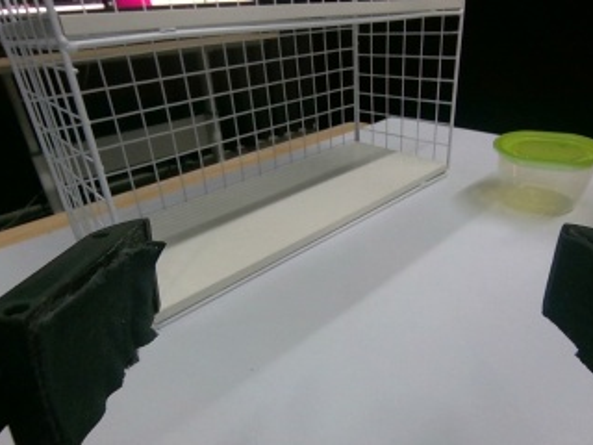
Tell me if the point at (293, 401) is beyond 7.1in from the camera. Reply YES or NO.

YES

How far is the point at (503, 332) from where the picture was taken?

Around 26.3cm

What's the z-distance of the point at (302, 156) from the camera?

Around 55.8cm

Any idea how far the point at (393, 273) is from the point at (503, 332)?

Around 9.5cm

